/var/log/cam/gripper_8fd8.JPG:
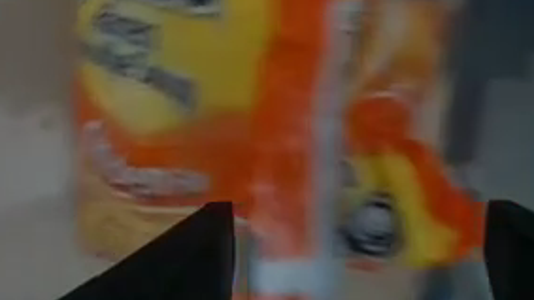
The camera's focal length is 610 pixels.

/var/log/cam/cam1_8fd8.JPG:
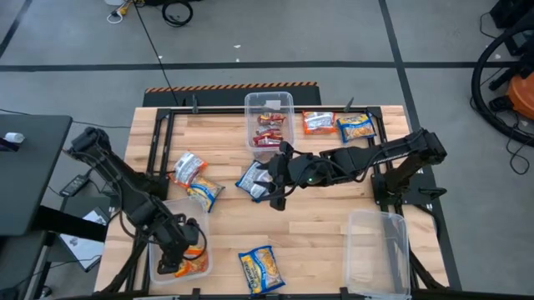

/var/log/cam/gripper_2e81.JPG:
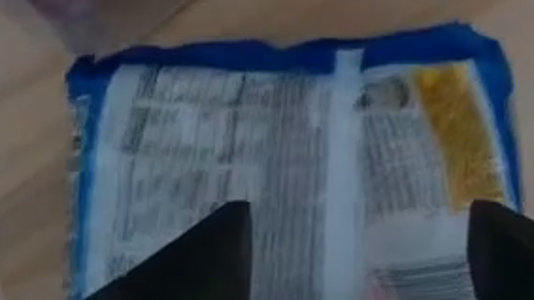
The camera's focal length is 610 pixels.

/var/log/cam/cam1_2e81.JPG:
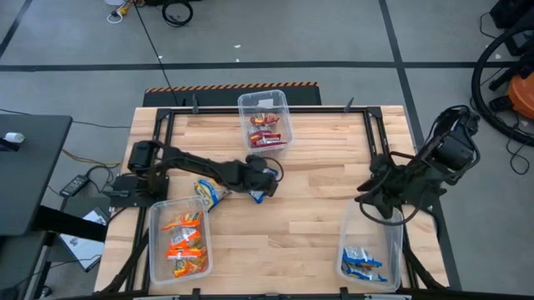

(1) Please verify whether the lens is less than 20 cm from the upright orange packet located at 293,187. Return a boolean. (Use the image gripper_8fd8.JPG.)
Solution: True
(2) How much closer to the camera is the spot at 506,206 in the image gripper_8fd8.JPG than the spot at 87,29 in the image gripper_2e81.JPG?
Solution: 7.8 cm.
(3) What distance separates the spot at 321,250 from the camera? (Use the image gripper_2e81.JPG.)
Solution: Approximately 13.5 cm.
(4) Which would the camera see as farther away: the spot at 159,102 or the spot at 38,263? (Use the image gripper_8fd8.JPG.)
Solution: The spot at 38,263.
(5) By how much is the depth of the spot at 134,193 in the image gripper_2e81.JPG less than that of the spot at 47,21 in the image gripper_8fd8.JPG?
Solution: 7.2 cm.
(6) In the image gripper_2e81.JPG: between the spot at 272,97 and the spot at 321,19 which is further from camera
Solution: The spot at 321,19.
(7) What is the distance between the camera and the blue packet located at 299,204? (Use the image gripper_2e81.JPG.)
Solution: Approximately 13.8 cm.
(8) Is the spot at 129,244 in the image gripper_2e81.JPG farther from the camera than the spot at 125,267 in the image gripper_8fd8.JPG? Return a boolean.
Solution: True
